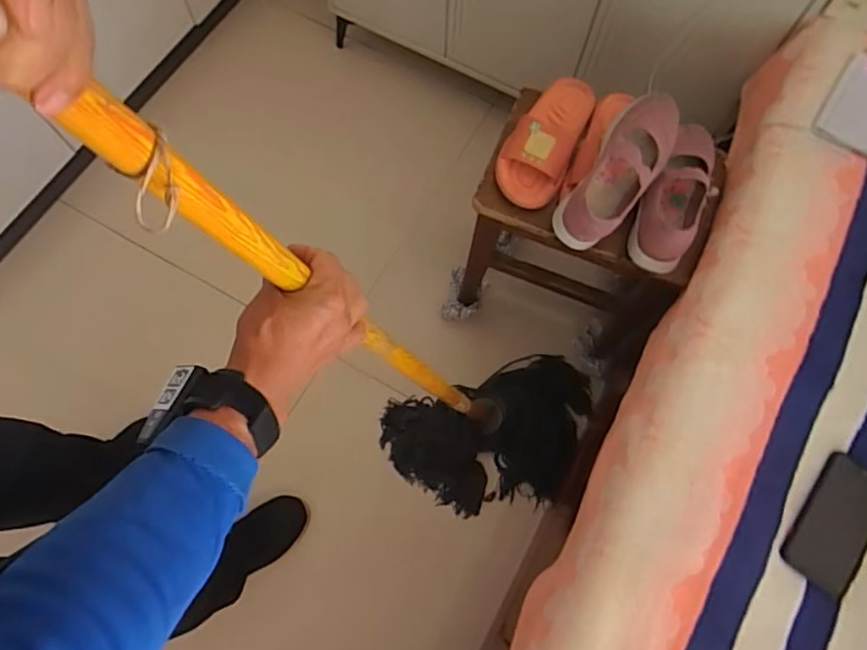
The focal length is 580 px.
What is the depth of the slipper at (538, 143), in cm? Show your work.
Edges: (574, 78), (511, 203)
Actual size across the line of sight ≈ 22.3 cm
Apparent size = √((574 - 511)² + (203 - 78)²) = 140 px
Distance from the camera = focal length × actual size / apparent size = 580 × 22.3 / 140 = 92.4 cm
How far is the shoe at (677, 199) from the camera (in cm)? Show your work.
Edges: (709, 133), (642, 269)
Actual size across the line of sight ≈ 22.9 cm
Apparent size = √((709 - 642)² + (269 - 133)²) = 152 px
Distance from the camera = focal length × actual size / apparent size = 580 × 22.9 / 152 = 87.4 cm
